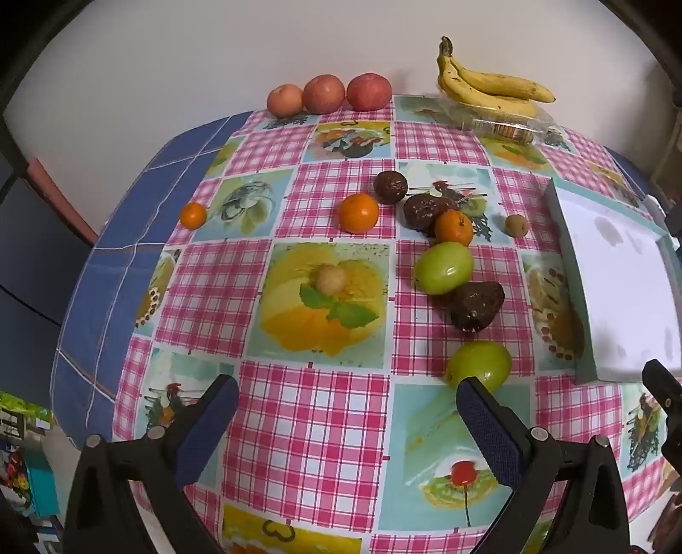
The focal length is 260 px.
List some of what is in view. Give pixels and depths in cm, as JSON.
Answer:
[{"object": "checkered tablecloth", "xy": [307, 426], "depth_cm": 17.4}, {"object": "biggest", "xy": [359, 213], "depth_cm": 22.1}, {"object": "dark wrinkled fruit", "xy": [476, 306], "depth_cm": 16.8}, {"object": "green fruit", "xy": [480, 363], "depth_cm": 14.9}]

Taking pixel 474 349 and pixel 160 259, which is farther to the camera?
pixel 160 259

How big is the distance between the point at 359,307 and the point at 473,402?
0.452ft

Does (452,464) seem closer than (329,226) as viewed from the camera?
Yes

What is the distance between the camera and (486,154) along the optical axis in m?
0.270

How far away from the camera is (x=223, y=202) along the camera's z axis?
0.300m

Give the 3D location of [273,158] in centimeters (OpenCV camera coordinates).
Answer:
(-10.2, -20.0, 32.1)

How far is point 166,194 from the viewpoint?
0.346 metres

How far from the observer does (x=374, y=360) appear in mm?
192

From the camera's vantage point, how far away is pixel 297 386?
0.624 feet

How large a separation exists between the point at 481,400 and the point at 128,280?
0.407 meters

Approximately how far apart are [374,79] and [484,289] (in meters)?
0.386

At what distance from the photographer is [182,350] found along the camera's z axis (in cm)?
21.5

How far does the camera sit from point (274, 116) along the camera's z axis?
1.334ft

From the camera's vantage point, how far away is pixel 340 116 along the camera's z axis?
14.31 inches

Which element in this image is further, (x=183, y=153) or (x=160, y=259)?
(x=183, y=153)

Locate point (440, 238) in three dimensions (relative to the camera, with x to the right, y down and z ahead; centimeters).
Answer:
(8.2, -5.3, 21.2)

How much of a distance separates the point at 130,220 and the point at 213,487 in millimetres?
448
